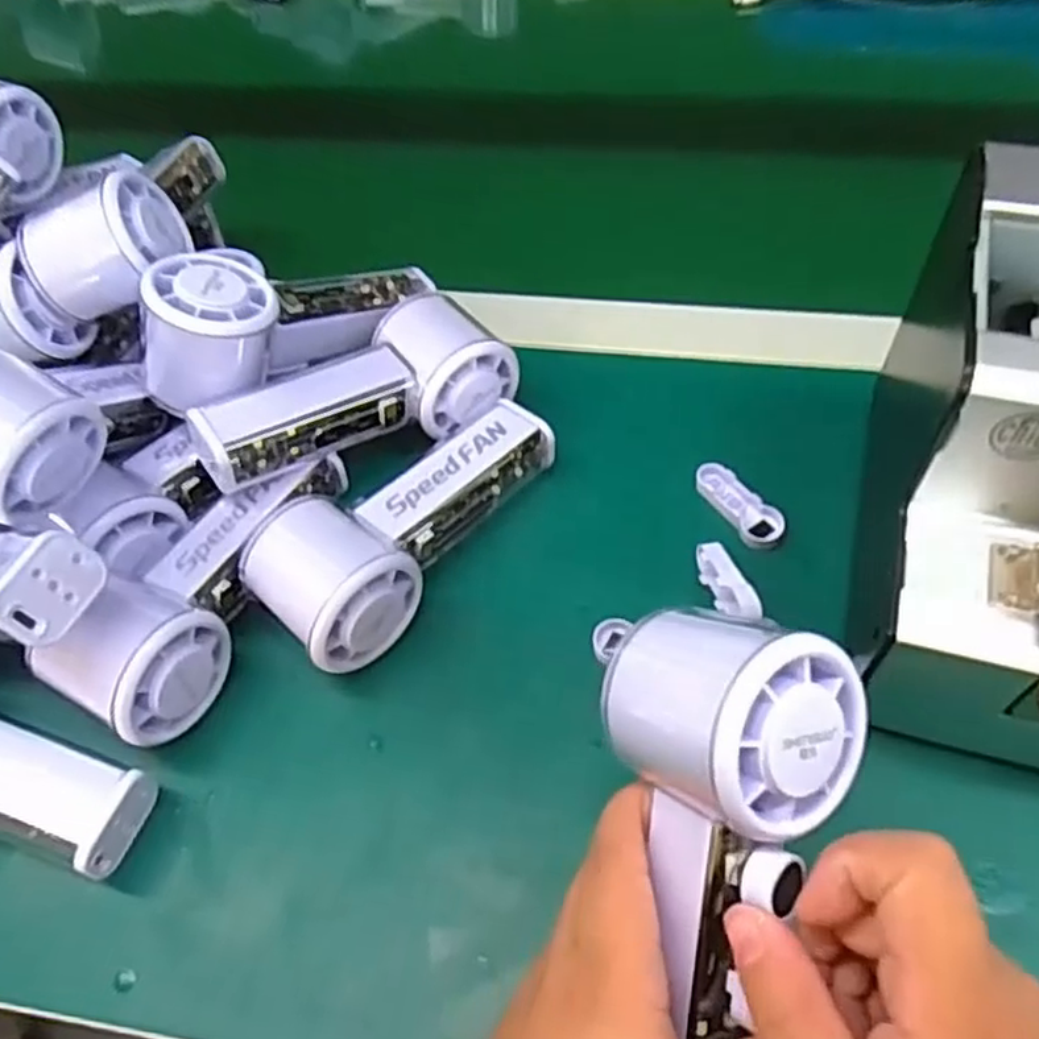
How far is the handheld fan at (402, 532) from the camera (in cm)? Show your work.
Opposite edges: (511, 401), (285, 628)
Real size ≈ 14.5 cm
Size in pixels = √((511 − 285)² + (628 − 401)²) = 320 px
Focal length ≈ 840 px
Depth = focal length × real size ÷ size in pixels = 840 × 14.5 ÷ 320 = 38.1 cm
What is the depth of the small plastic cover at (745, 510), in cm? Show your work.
Opposite edges: (696, 470), (780, 541)
Real size ≈ 5.3 cm
Size in pixels = √((780 − 696)² + (541 − 470)²) = 110 px
Depth = focal length × real size ÷ size in pixels = 840 × 5.3 ÷ 110 = 40.5 cm
